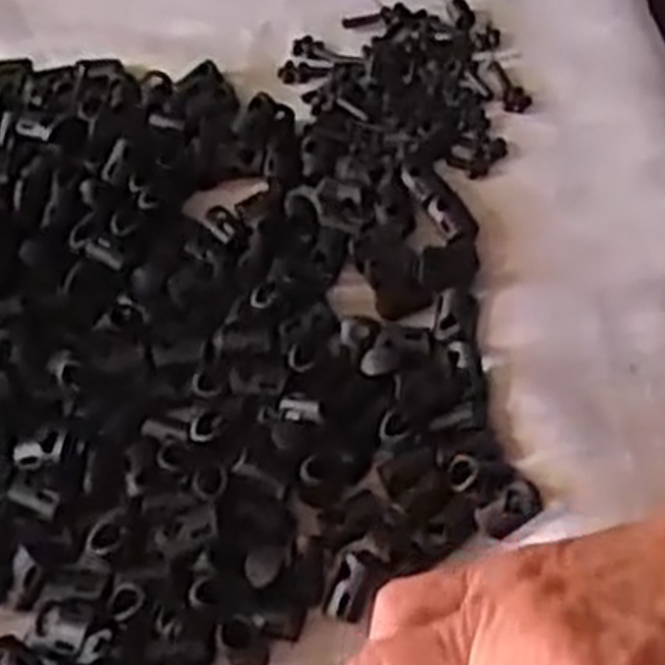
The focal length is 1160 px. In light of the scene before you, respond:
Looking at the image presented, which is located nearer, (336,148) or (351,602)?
(351,602)

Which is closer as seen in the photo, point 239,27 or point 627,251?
point 627,251

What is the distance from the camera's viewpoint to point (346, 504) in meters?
0.377

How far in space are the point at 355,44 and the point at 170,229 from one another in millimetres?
119

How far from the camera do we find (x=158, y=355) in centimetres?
41.0

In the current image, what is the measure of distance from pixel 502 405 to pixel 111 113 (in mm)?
199

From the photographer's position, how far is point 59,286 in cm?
42.6

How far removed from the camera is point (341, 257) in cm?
42.1

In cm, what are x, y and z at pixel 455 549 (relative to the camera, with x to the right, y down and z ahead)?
(3.8, 6.5, 36.4)

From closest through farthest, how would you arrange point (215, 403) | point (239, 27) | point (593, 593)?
1. point (593, 593)
2. point (215, 403)
3. point (239, 27)

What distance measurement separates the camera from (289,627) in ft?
1.169

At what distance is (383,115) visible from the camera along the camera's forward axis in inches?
17.90

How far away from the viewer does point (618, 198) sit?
41.6 centimetres

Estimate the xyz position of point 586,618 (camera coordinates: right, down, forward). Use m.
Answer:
(0.060, 0.066, 0.278)

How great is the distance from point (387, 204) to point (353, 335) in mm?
57

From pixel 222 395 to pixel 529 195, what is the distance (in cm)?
13.3

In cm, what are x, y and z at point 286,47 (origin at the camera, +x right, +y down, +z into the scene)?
(-2.0, -12.2, 49.0)

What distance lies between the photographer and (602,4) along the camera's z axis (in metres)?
0.463

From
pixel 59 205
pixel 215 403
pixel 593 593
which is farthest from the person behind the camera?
pixel 59 205

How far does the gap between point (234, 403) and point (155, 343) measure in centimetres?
3.9

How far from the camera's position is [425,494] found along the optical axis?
36.7 cm

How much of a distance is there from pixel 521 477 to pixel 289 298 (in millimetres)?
100

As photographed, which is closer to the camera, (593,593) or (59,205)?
(593,593)
